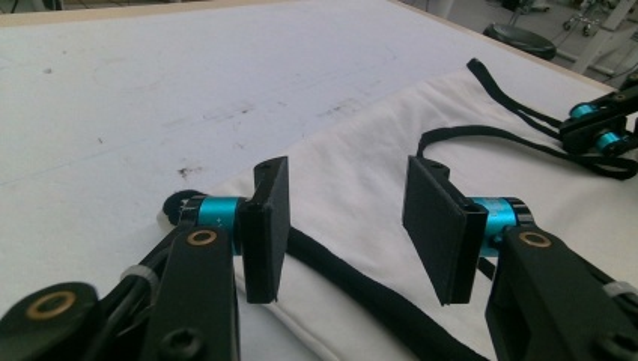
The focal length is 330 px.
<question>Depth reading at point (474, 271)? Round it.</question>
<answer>around 8 centimeters</answer>
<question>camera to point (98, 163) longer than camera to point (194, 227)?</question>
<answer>yes</answer>
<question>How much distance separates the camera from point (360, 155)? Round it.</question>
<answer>around 23 centimeters</answer>
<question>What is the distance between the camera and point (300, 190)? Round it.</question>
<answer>around 19 centimeters</answer>
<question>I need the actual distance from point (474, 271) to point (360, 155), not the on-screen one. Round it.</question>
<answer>around 16 centimeters</answer>
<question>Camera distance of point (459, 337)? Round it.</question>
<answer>around 14 centimeters</answer>
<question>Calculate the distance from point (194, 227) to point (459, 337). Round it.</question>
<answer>around 13 centimeters</answer>
